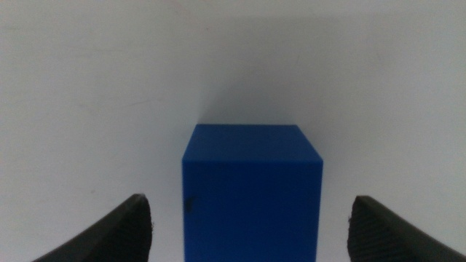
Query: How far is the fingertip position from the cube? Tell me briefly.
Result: Around 1.1cm, I'd say.
